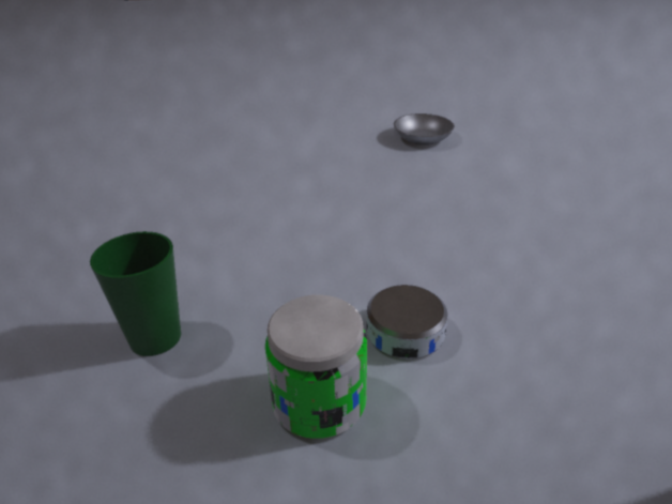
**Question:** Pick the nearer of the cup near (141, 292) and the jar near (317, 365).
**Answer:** the jar

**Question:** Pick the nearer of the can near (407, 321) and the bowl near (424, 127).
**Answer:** the can

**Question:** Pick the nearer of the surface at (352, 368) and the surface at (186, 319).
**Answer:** the surface at (352, 368)

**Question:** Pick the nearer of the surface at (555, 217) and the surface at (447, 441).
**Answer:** the surface at (447, 441)

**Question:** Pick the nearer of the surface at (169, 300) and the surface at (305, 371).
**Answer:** the surface at (305, 371)

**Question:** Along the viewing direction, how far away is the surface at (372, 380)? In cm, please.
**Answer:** 54.4cm

